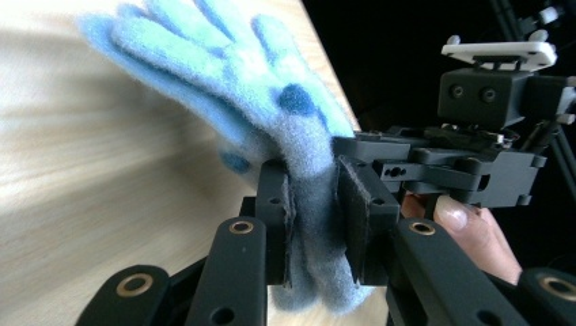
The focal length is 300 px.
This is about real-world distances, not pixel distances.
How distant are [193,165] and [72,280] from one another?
7.0 centimetres

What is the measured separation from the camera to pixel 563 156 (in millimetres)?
921

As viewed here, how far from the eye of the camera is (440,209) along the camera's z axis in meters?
0.163

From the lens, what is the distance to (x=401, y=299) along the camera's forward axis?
0.190 ft

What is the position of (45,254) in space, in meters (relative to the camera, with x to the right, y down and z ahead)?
(-0.073, 0.028, 0.088)

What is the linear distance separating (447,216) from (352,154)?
8.3 centimetres

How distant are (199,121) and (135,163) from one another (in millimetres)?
48

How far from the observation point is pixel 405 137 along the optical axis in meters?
0.174

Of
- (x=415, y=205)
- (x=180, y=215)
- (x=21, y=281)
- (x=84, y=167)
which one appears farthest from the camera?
(x=415, y=205)

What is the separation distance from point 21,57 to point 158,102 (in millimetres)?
51

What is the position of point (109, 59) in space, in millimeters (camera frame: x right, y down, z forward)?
(-79, -46, 130)

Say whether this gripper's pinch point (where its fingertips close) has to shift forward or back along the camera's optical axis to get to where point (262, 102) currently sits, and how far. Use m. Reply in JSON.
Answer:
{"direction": "back", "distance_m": 0.025}

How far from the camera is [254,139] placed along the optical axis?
3.79 inches

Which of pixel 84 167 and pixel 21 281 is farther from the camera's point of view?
pixel 84 167

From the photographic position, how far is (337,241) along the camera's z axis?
8.4cm

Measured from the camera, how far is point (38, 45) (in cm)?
10.8

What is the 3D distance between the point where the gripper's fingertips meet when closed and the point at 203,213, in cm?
6.0

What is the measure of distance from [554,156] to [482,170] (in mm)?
1089

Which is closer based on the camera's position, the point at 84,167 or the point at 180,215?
the point at 84,167

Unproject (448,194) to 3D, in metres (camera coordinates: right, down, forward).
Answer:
(0.085, 0.017, 0.155)

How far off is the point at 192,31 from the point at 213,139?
80 millimetres

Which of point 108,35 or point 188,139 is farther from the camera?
point 188,139

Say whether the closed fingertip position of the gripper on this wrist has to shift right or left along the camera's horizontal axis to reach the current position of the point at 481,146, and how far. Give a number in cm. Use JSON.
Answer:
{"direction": "right", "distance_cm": 9.7}

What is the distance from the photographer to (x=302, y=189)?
86 millimetres

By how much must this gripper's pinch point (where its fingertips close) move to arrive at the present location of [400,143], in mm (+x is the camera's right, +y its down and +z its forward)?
(43, -17, 25)

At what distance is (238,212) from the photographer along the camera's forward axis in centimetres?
16.1

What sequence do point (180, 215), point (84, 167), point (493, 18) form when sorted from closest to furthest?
point (84, 167)
point (180, 215)
point (493, 18)
